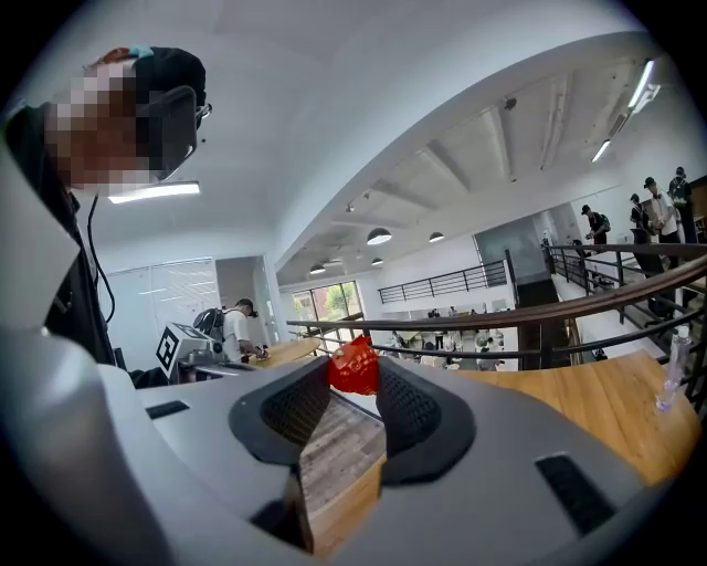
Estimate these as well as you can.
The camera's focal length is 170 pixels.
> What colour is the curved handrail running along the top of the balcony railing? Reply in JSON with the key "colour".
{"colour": "brown"}
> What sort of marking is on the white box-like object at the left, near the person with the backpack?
It has a bold black-and-white square marker pattern on it.
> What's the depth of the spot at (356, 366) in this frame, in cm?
10.2cm
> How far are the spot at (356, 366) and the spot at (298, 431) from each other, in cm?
5.2cm
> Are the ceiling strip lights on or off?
Switched on
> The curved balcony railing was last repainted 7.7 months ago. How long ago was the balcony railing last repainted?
7.7 months ago
